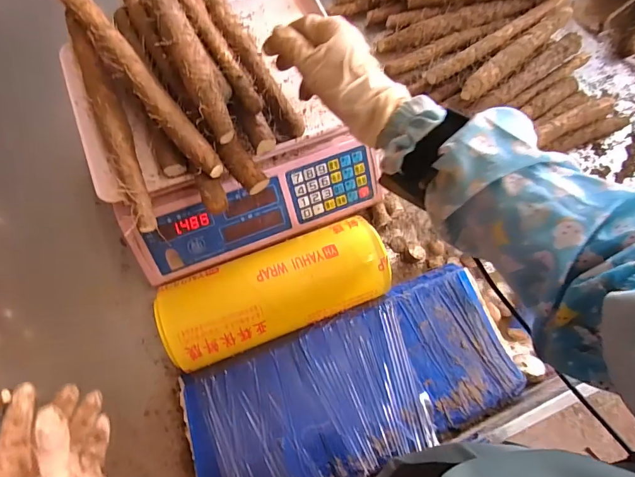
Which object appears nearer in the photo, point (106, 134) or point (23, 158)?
point (106, 134)

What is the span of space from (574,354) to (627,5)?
755mm

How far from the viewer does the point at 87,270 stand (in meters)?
0.64

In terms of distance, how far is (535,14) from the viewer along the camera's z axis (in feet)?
2.25

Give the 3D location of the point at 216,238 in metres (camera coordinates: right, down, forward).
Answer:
(-0.130, 0.001, 0.494)

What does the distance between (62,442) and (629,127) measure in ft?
2.84

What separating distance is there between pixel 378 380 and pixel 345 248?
0.15 metres

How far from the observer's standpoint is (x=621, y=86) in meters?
0.70

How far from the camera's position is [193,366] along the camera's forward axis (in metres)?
0.42

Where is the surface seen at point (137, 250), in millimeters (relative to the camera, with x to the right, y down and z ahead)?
(-220, 15, 465)

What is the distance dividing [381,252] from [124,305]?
0.34 metres

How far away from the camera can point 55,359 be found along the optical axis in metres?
0.57

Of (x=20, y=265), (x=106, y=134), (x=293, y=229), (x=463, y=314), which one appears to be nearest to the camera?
(x=106, y=134)

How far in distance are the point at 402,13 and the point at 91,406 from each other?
0.72 meters

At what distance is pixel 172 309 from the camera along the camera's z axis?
413mm

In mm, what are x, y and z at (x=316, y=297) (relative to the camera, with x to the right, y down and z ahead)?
(-2, 68, 448)

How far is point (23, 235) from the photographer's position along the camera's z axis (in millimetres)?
596

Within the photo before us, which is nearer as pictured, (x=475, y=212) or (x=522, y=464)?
(x=522, y=464)

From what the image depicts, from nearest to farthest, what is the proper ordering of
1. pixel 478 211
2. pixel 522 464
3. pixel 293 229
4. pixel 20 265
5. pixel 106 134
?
pixel 522 464
pixel 478 211
pixel 106 134
pixel 293 229
pixel 20 265

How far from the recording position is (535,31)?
650 mm

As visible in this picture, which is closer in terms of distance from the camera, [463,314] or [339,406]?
[339,406]

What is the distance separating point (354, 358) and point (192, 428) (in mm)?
193

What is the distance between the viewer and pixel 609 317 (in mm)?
235
